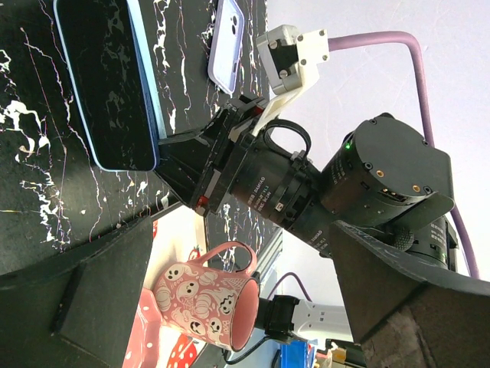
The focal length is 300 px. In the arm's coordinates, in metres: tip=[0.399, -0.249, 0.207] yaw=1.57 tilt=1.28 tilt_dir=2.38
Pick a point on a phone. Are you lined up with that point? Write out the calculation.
Phone: at (106, 53)
Going straight down, the gripper lands at: (9, 198)
Gap right in the image ≈ 0.043 m
Gap up in the image ≈ 0.114 m
Image right, in the arm's axes = (cos(yaw), sin(yaw)) = (cos(1.57), sin(1.57)) = (0.001, 1.000)
Image up, in the arm's axes = (-sin(yaw), cos(yaw)) = (-1.000, 0.001)
Move = gap right × image right + gap up × image up = 0.043 × (0.001, 1.000) + 0.114 × (-1.000, 0.001) = (-0.114, 0.043) m
Goal = tip + move = (0.399, -0.249) + (-0.114, 0.043) = (0.285, -0.206) m
Length of the move = √((-0.114)² + 0.043²) = 0.122 m
Lined up (within 0.02 m)? 0.122 ≥ 0.02, so no
